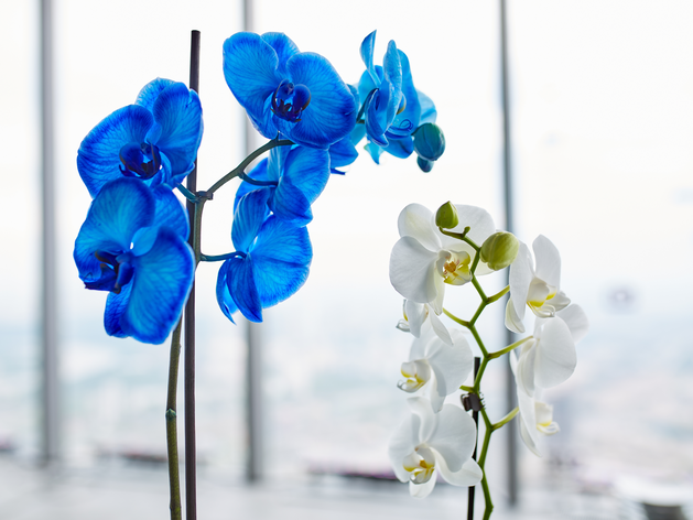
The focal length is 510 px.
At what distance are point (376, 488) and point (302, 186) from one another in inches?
79.5

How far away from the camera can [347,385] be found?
213 cm

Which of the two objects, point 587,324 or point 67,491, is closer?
point 587,324

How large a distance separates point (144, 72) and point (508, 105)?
1631 millimetres

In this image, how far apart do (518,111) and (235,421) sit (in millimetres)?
1716

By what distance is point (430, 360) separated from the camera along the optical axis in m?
0.34

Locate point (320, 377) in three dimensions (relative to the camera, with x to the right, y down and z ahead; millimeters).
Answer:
(-112, 495, 2163)

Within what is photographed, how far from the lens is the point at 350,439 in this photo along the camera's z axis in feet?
6.95

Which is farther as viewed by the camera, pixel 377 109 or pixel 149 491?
pixel 149 491

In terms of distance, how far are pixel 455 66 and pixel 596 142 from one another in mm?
603

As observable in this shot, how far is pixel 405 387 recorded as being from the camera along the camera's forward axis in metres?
0.35

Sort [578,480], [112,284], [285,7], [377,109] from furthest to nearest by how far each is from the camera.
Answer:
[285,7]
[578,480]
[377,109]
[112,284]

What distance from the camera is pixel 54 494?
83.7 inches

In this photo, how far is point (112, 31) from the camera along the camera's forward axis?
2408 millimetres

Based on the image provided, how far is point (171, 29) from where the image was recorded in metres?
2.33

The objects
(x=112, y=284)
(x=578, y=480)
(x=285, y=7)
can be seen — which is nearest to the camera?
(x=112, y=284)

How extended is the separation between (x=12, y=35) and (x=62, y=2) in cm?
29

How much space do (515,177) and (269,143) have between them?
5.87ft

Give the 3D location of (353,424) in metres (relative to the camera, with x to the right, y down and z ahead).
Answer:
(0.03, 0.68, 2.12)

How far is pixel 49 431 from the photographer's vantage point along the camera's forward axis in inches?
96.0

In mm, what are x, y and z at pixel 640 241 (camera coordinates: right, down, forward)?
(1039, -64, 1823)

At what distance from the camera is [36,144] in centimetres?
246
